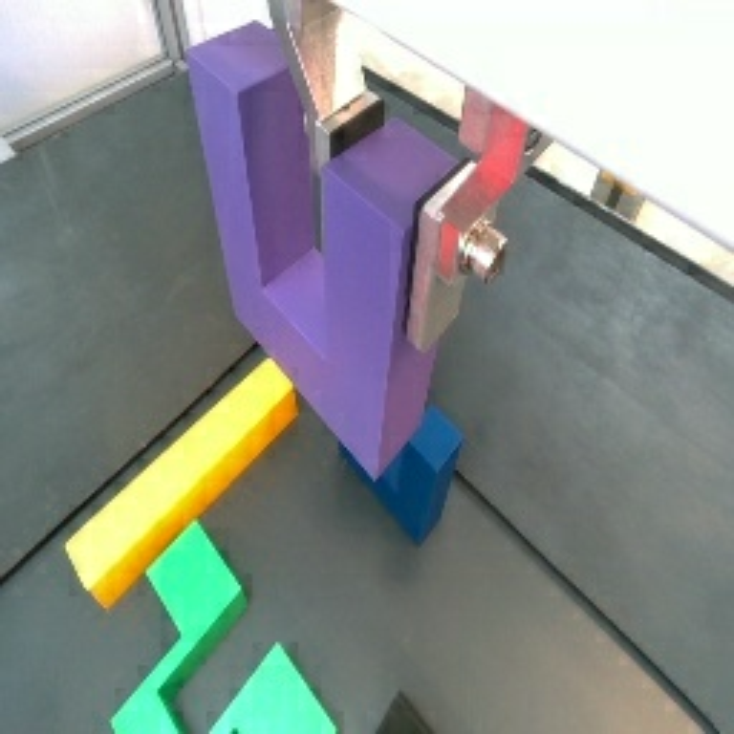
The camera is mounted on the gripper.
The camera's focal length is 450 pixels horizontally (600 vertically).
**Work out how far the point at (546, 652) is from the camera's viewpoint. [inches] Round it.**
It's roughly 14in from the lens.

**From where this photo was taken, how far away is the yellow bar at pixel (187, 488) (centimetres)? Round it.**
It's 36cm away.

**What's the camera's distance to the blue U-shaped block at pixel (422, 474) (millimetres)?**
Roughly 320mm from the viewpoint.

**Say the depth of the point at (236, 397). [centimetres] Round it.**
I'd say 41cm.

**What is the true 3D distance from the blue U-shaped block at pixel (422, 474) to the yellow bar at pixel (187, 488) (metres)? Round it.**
Roughly 0.19m.

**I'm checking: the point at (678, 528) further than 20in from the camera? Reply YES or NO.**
NO

